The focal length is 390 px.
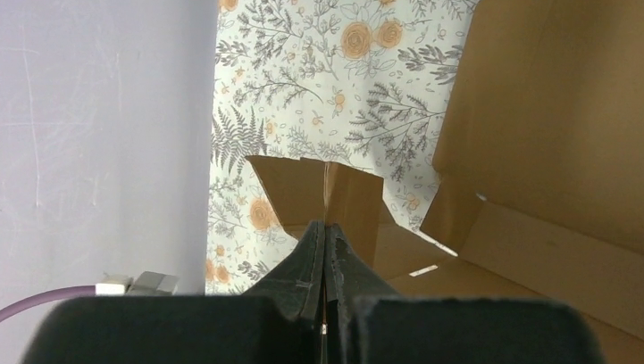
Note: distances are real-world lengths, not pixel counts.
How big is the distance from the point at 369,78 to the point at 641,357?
33.4 cm

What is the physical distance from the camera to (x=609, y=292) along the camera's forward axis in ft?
0.986

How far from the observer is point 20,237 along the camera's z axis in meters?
0.466

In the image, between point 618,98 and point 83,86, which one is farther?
point 83,86

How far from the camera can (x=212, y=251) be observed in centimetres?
62.2

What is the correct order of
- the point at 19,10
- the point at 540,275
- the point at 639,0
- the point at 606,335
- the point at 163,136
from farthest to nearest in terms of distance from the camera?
1. the point at 163,136
2. the point at 19,10
3. the point at 540,275
4. the point at 606,335
5. the point at 639,0

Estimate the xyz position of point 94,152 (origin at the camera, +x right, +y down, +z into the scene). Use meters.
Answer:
(-0.301, -0.040, 0.512)

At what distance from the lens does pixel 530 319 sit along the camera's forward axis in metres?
0.032

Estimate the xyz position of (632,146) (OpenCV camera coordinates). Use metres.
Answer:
(0.233, -0.026, 0.282)

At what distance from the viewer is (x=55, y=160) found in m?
0.477

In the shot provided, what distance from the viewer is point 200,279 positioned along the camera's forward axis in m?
0.664

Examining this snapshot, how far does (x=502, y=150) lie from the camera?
1.111ft

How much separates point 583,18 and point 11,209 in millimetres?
609

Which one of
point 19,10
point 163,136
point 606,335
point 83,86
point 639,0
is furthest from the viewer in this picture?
point 163,136

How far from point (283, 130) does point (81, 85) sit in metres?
0.256

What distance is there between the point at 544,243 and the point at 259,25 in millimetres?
414

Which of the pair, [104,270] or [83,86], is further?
[104,270]

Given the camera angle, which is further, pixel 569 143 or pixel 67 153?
pixel 67 153

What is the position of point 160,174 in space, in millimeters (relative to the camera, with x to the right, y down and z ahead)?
(-247, -12, 593)

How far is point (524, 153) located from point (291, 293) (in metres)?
0.310

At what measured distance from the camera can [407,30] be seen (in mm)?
381

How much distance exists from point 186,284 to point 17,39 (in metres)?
0.435

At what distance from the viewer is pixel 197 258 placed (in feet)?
2.175
